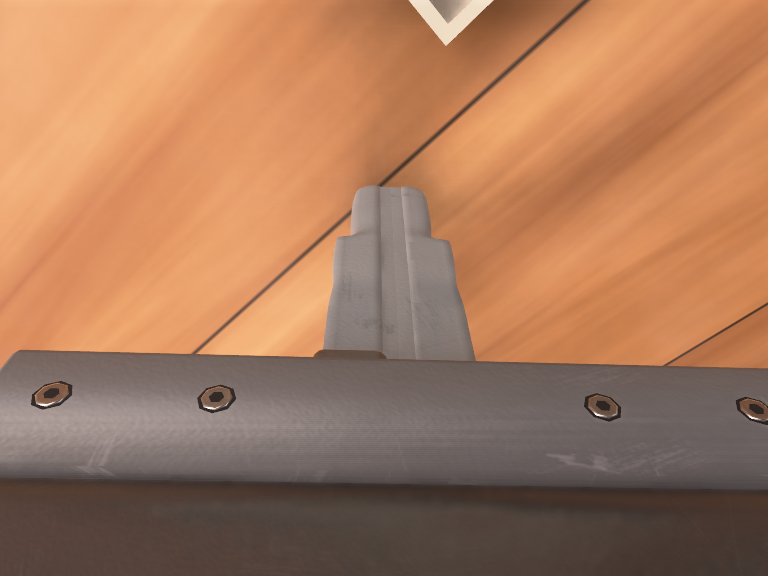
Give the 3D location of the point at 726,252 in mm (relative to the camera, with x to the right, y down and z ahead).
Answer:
(120, -12, 194)

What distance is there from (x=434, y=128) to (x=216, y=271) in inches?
3.25

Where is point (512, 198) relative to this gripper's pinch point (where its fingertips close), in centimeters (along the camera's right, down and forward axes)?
(3.9, -0.7, 1.1)

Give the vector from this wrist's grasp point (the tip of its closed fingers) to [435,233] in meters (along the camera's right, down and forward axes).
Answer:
(0.015, 0.003, 0.016)

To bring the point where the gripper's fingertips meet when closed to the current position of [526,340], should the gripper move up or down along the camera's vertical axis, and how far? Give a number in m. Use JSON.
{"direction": "down", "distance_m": 0.041}

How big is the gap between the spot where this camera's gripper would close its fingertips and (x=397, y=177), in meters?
0.01

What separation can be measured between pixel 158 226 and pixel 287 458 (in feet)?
0.41

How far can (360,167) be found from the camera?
16.3 centimetres

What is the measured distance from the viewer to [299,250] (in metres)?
0.18

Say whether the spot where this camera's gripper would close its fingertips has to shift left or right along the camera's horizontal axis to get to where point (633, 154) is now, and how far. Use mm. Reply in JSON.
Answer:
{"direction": "right", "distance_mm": 75}

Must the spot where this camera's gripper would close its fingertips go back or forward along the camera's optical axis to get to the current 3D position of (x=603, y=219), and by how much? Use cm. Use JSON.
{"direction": "forward", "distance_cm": 1.9}

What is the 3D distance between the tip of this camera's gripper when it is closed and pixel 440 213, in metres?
0.02

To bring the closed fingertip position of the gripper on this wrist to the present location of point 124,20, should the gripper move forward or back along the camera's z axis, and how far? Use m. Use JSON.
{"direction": "back", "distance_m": 0.027}

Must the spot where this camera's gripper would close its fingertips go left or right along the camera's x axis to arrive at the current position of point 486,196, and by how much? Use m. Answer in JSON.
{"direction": "right", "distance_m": 0.031}

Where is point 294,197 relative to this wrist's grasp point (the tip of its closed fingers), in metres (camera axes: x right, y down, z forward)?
(-0.028, -0.006, 0.004)

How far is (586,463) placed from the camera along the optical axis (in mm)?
66

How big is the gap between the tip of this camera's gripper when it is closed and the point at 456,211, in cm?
2.5

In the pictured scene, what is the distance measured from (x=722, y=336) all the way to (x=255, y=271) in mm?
181

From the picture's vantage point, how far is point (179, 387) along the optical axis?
72 mm

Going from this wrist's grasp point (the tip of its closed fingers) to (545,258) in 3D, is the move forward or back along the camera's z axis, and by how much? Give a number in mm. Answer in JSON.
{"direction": "forward", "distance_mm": 26}
